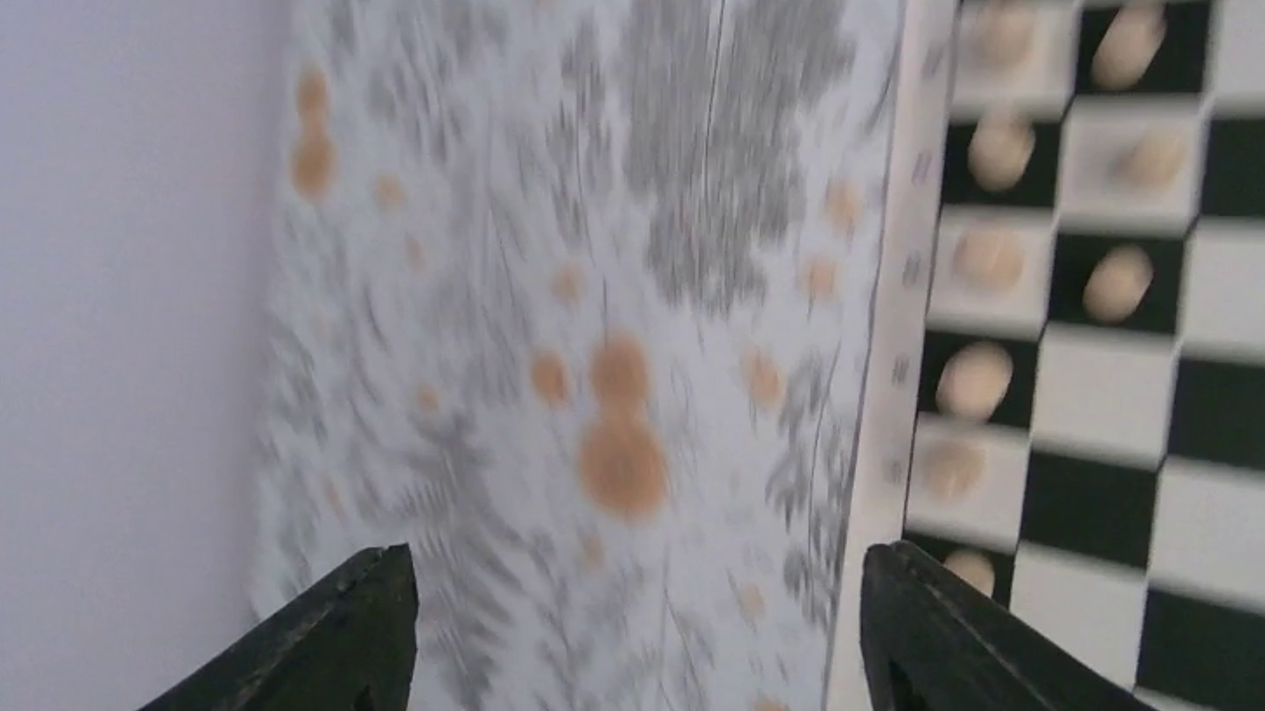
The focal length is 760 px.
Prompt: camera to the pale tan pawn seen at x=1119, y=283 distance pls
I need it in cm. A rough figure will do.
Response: That's 24cm.

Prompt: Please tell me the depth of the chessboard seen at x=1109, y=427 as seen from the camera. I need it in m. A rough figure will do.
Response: Somewhere near 0.24m.

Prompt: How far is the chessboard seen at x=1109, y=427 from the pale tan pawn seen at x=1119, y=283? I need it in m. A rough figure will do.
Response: My estimate is 0.05m.

